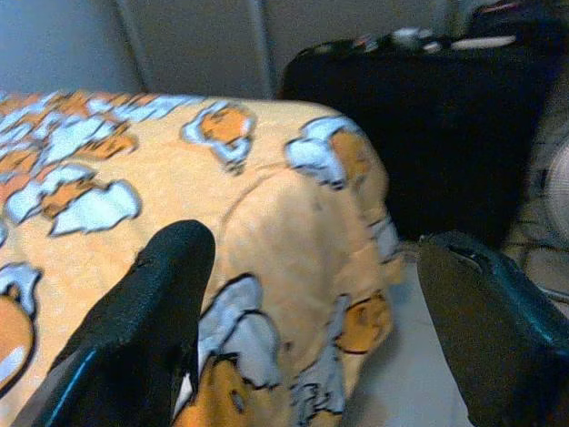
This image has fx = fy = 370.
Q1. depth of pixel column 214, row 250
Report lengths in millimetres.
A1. 104 mm.

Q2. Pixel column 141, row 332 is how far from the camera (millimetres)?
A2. 61 mm.

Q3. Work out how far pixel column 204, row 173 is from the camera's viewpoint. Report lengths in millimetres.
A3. 562 mm.

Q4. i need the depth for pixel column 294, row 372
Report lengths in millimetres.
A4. 501 mm.

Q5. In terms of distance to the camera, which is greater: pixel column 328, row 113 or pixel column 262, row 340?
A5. Pixel column 328, row 113.

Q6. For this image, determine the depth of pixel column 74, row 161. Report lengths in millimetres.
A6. 638 mm.

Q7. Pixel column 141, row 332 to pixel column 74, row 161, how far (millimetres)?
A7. 675 mm.

